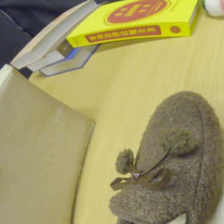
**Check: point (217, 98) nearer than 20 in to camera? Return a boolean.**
true

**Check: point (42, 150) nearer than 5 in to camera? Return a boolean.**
false

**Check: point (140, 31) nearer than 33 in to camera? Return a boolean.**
true

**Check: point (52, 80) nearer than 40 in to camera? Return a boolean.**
true

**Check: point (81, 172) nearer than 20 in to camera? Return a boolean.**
true

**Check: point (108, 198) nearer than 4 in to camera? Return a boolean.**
false

